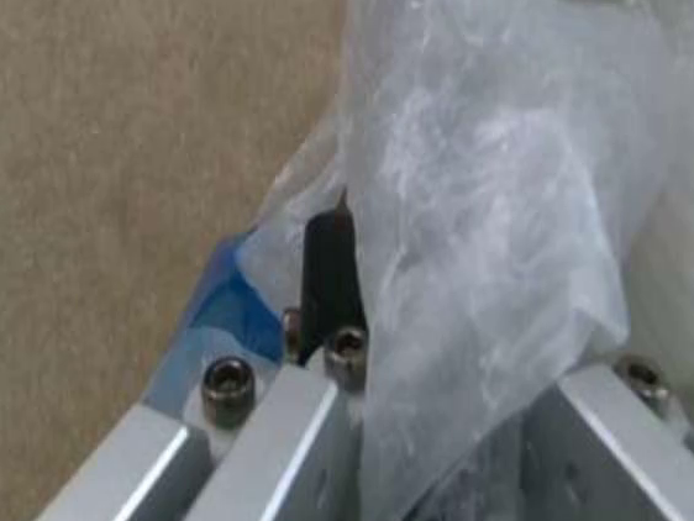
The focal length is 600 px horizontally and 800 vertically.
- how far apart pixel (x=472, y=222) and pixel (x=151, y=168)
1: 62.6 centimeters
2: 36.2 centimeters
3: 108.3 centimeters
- 2
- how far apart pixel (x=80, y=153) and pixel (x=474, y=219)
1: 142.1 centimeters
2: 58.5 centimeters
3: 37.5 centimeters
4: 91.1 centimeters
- 3
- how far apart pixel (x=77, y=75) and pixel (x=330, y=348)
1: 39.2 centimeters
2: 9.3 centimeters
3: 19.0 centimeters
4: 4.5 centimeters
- 1
